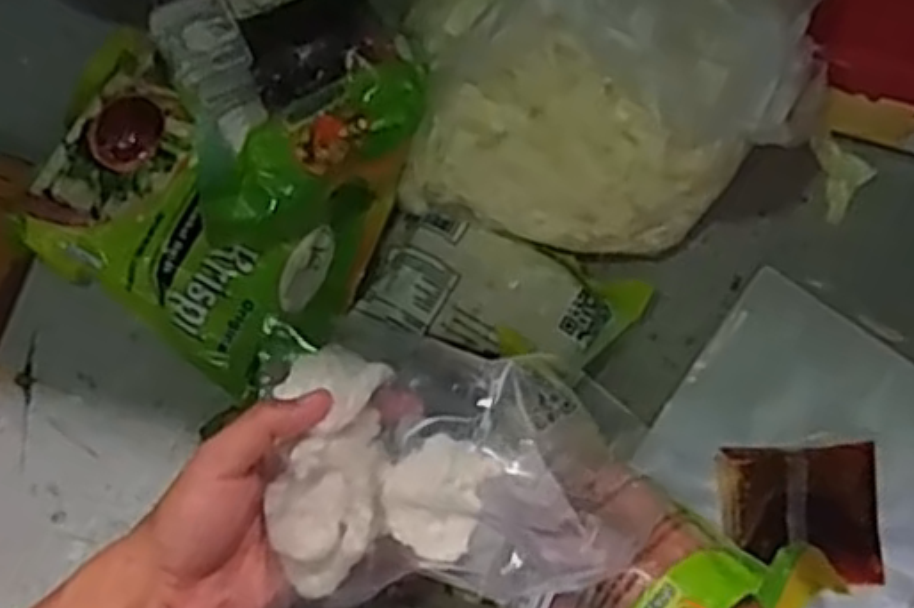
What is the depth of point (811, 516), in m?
0.52
